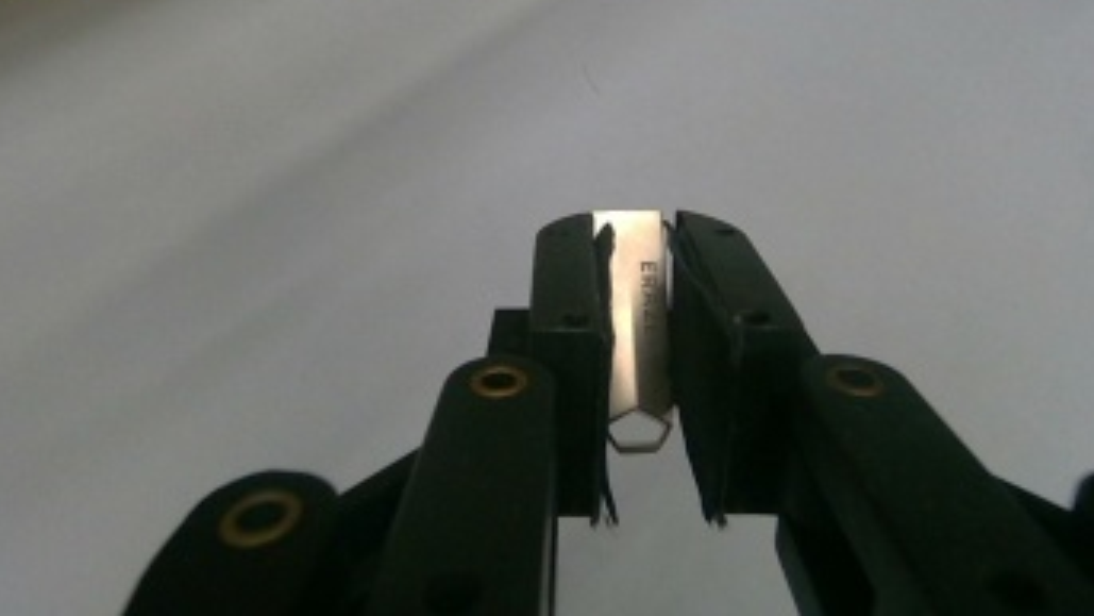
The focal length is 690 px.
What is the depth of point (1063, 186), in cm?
20.7
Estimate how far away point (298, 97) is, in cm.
19.3
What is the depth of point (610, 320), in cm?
9.1
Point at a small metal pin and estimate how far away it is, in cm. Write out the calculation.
Position in the image: (639, 394)
Edge pixels: (629, 210), (638, 450)
Span in the image = √((638 − 629)² + (450 − 210)²) = 240 px
True span ≈ 3.2 cm
Depth = focal length × true span / span in the image = 690 × 3.2 / 240 = 9.2 cm
